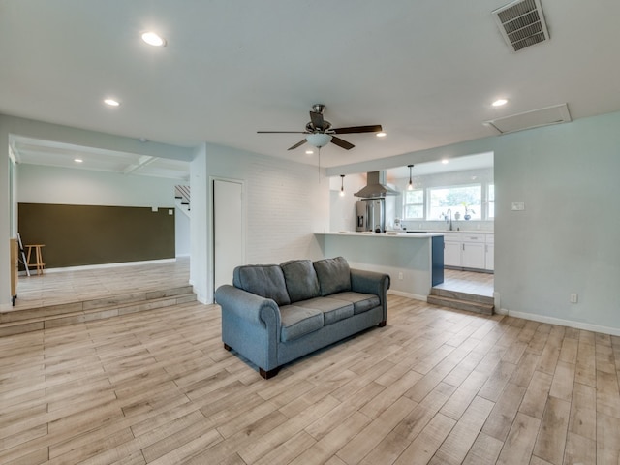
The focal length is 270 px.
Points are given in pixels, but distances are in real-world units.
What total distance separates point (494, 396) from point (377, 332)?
150cm

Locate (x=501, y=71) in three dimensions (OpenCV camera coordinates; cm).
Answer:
(176, -148, 253)

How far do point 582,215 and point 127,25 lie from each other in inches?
213

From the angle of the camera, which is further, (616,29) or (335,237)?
(335,237)

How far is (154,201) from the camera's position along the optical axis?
8273 millimetres

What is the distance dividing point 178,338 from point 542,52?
470cm

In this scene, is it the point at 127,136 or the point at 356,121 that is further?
the point at 127,136

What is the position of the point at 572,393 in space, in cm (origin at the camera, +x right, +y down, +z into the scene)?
(220, 136, 231)

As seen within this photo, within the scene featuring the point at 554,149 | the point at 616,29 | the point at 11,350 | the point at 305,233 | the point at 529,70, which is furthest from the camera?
the point at 305,233

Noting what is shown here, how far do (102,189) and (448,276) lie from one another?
9162 mm

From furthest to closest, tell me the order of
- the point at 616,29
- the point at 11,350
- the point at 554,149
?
1. the point at 554,149
2. the point at 11,350
3. the point at 616,29

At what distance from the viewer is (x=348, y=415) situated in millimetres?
2068

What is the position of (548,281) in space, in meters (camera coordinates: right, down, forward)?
(3.43, 0.70, 3.95)

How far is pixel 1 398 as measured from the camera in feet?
7.41

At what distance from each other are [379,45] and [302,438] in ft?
9.61

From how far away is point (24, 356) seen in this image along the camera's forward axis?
9.86 feet

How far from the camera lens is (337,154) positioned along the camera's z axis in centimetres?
554

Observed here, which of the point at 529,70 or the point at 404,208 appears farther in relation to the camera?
the point at 404,208

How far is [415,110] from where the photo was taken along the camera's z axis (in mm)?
3424

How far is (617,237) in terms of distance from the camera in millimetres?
3479

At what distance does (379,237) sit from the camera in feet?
19.0

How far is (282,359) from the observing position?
2.63 m

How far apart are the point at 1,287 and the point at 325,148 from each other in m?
5.20
